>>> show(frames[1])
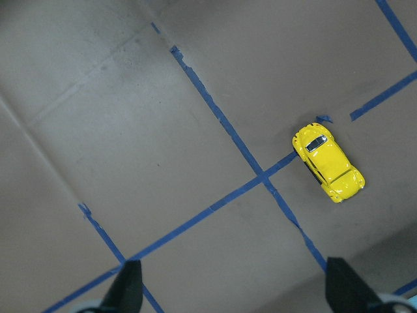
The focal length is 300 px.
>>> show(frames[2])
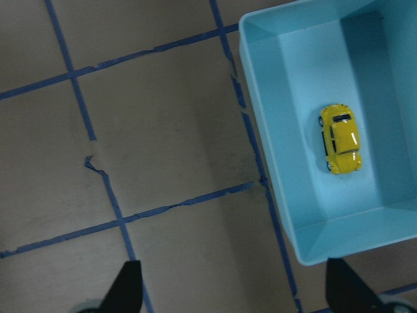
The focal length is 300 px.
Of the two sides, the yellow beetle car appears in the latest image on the right.
